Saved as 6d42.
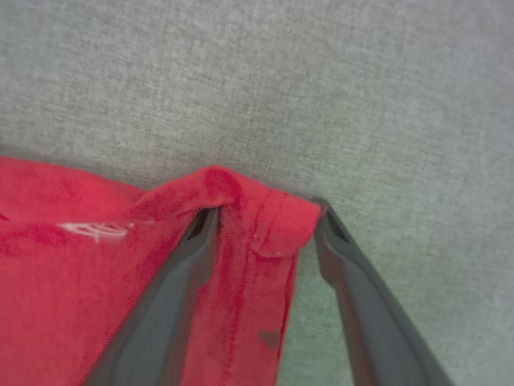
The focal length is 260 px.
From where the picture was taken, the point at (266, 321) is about 3.6in away.
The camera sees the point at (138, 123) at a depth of 3.1in.
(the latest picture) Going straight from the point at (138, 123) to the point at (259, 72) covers 1.6in.
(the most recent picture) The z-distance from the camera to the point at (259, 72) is 3.2in.
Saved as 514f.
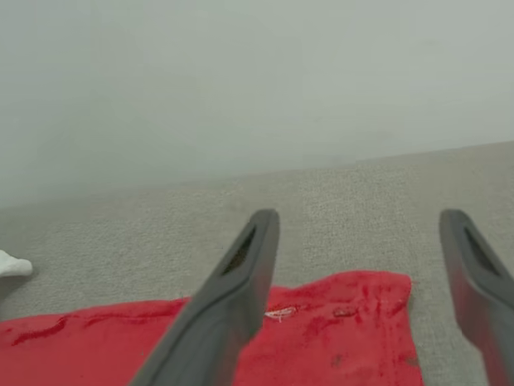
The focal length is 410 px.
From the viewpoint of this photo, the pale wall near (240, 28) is 20.9in away.
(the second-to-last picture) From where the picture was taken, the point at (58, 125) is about 3.0in away.
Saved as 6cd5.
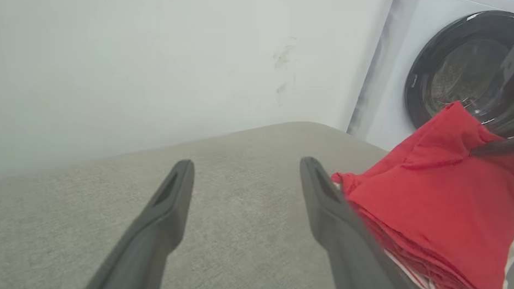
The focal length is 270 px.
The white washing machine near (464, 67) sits 39.0in from the camera.
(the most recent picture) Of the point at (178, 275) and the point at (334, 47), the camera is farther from the point at (334, 47).
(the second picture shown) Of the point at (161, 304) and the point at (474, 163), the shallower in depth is the point at (161, 304).
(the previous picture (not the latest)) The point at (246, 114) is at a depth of 23.3in.
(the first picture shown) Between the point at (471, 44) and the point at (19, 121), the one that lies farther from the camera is the point at (471, 44).
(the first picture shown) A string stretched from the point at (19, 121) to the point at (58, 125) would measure 0.4in.
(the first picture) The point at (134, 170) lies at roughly 3.1in from the camera.
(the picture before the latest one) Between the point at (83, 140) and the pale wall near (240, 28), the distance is 11.3in.
